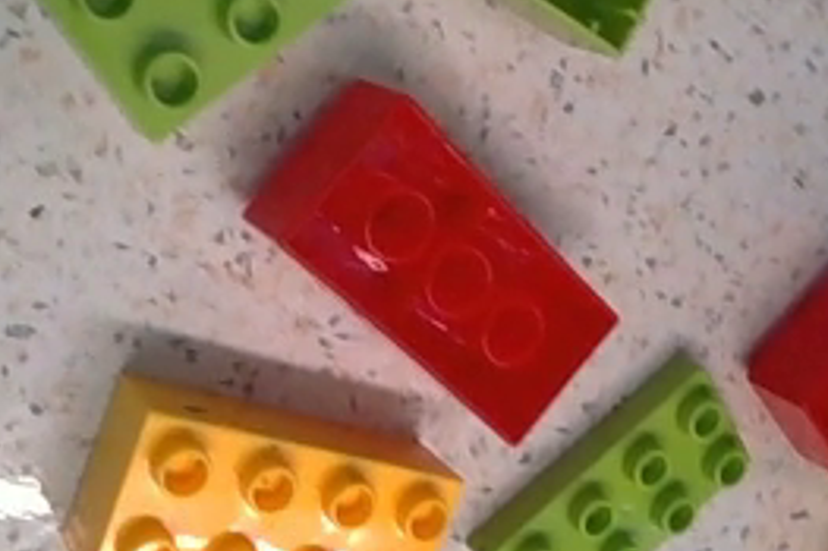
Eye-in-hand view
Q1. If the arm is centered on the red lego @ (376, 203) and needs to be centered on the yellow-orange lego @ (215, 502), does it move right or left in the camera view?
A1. Left

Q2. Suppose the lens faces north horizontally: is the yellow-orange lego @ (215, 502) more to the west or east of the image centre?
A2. West

